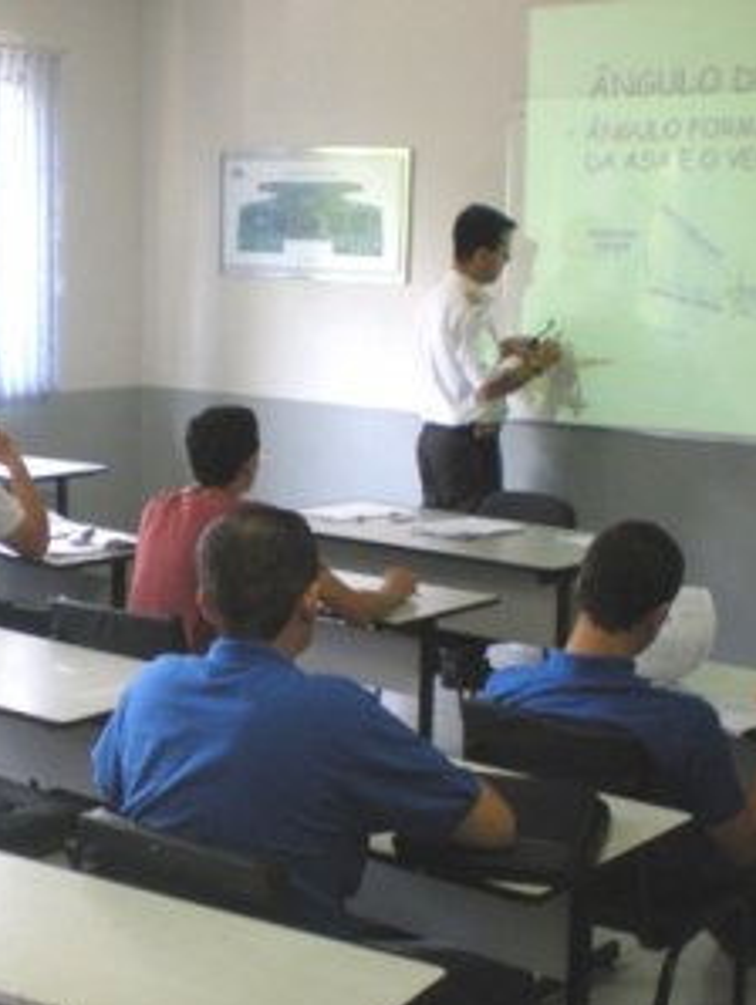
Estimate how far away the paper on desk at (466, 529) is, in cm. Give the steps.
Endpoints: (411, 528), (523, 528)
Actual size ≈ 34.2 cm
Apparent size = 523 - 411 = 112 px
Focal length ≈ 1730 px
Depth = focal length * actual size / apparent size = 1730 * 34.2 / 112 = 528.3 cm
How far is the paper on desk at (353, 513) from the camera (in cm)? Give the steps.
Endpoints: (303, 512), (416, 512)
Actual size ≈ 36.2 cm
Apparent size = 416 - 303 = 113 px
Depth = focal length * actual size / apparent size = 1730 * 36.2 / 113 = 554.2 cm
